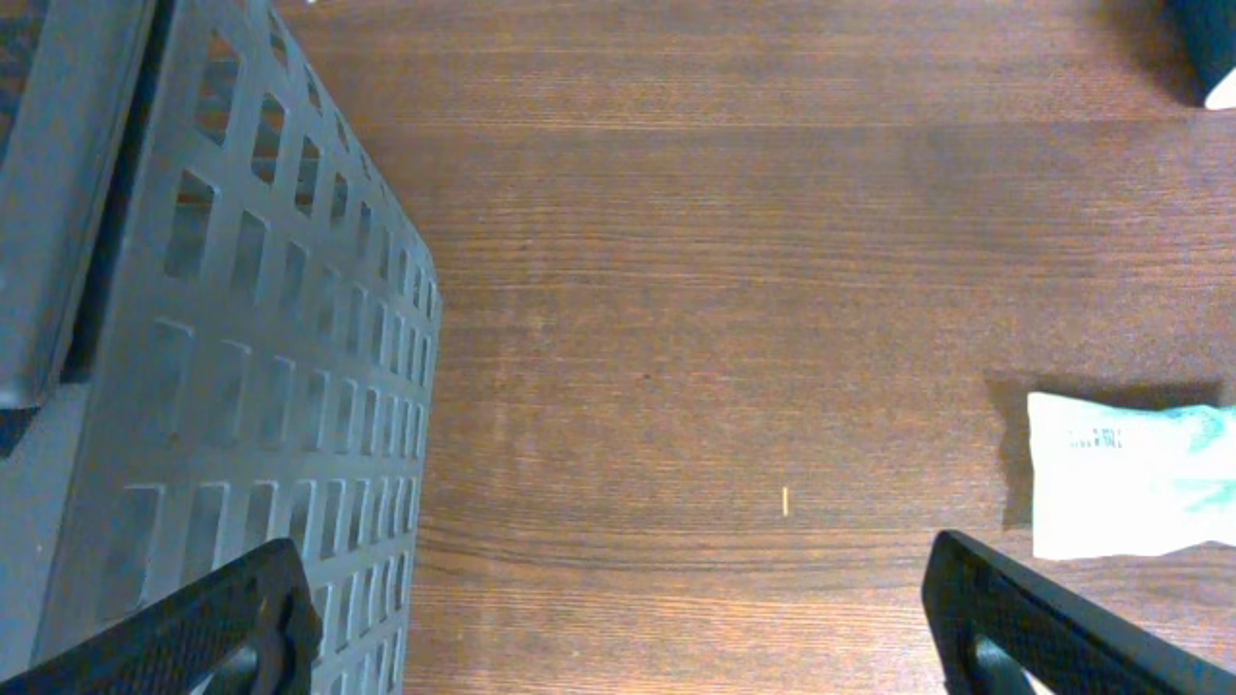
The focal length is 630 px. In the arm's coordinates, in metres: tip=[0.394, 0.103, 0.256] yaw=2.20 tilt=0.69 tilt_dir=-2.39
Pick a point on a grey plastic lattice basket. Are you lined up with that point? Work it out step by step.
Grey plastic lattice basket: pixel (263, 383)
Going straight down, the gripper lands at: (666, 516)
Offset right in the picture ≈ -0.109 m
Offset up in the picture ≈ 0.041 m
Picture right, in the arm's axes = (cos(yaw), sin(yaw)) = (cos(2.20), sin(2.20)) = (-0.589, 0.808)
Picture up, in the arm's axes = (-sin(yaw), cos(yaw)) = (-0.808, -0.589)
Move = offset right × picture right + offset up × picture up = -0.109 × (-0.589, 0.808) + 0.041 × (-0.808, -0.589) = (0.031, -0.112) m
Goal = tip + move = (0.394, 0.103) + (0.031, -0.112) = (0.425, -0.009) m
Length of the move = √(0.031² + (-0.112)²) = 0.116 m
Lined up (within 0.02 m)? 0.116 ≥ 0.02, so no
